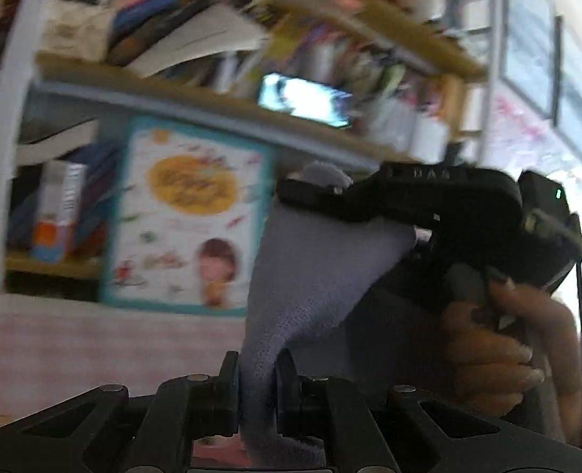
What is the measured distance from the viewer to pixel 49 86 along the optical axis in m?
0.514

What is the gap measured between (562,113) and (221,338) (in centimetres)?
208.0

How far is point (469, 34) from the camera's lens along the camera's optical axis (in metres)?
0.866

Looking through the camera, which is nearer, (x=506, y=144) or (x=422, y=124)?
(x=422, y=124)

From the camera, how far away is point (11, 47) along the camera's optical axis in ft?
1.219

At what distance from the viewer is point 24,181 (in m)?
0.472

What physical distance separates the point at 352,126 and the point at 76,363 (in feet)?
1.877

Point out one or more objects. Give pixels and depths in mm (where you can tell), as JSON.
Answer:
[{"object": "bookshelf", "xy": [154, 73]}, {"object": "lilac cloth", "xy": [303, 280]}, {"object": "picture book", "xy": [186, 221], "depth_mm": 570}]

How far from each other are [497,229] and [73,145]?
0.520m

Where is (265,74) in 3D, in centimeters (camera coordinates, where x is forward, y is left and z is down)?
(65.4, 4.1, -28.3)

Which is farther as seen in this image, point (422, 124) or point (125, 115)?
point (422, 124)

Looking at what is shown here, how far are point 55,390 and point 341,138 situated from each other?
566 millimetres

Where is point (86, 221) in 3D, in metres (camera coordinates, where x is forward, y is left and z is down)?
(0.543, 0.307, -0.027)

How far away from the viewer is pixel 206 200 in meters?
0.591

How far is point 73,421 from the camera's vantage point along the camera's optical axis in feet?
0.230

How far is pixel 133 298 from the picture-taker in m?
0.514

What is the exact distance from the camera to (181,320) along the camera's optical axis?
53.6cm

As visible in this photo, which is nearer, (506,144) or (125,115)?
(125,115)
